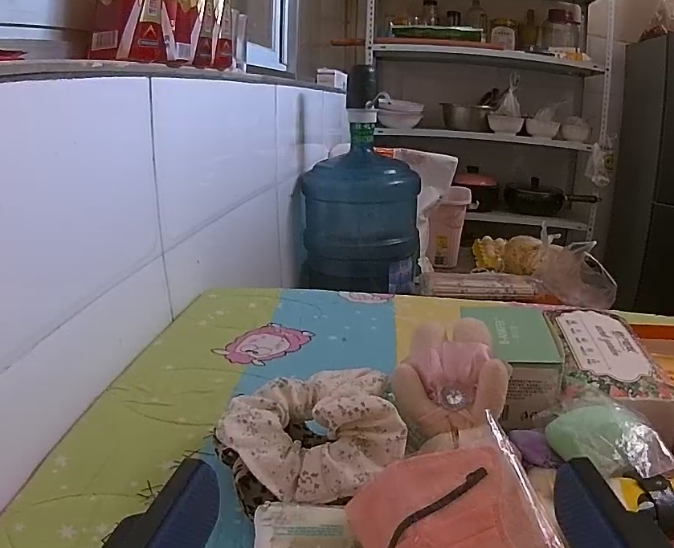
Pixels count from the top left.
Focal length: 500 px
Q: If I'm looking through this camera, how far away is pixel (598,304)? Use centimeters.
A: Approx. 105.5 centimeters
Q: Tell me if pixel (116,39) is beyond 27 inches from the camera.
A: No
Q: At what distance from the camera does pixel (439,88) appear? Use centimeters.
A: Approx. 212.7 centimeters
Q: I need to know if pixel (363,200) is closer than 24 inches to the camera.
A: No
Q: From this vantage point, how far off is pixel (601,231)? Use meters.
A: Approx. 2.104 meters
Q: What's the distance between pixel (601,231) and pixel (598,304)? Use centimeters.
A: Approx. 125.5 centimeters
